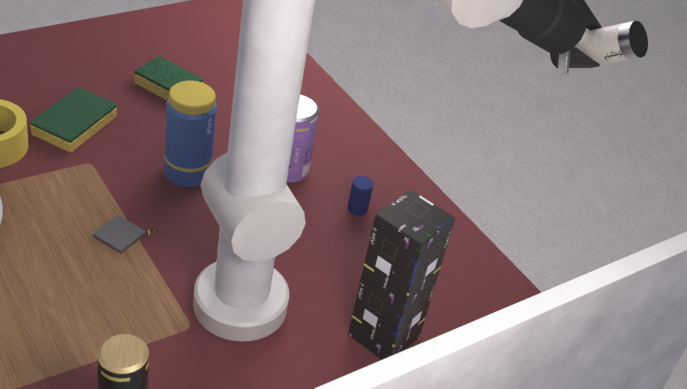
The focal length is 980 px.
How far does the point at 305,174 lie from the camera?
4.843ft

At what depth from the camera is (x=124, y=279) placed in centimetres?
128.0

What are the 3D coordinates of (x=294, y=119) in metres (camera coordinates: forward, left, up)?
(1.064, 0.053, 0.081)

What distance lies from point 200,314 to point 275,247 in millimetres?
156

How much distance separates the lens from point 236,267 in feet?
3.869

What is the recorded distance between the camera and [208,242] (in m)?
1.355

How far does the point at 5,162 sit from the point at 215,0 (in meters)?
0.592

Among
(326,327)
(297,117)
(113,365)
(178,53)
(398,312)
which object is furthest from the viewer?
(178,53)

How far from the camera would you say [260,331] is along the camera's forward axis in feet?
4.019

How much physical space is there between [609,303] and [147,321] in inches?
22.63

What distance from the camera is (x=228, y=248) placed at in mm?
1168

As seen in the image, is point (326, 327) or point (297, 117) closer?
point (326, 327)

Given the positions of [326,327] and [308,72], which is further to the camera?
[308,72]

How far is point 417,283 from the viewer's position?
1.160 meters

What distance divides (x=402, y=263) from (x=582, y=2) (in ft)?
1.317

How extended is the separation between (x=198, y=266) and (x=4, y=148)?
335 millimetres

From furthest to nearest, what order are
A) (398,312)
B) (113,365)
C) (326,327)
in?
1. (326,327)
2. (398,312)
3. (113,365)

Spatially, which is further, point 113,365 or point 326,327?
point 326,327

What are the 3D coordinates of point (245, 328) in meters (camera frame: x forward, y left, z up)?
(1.212, 0.121, -0.165)

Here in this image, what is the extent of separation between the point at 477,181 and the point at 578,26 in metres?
1.708

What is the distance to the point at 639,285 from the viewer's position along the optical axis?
985 millimetres

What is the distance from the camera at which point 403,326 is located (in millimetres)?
1202

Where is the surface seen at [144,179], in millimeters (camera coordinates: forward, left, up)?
(1433, 290, 22)
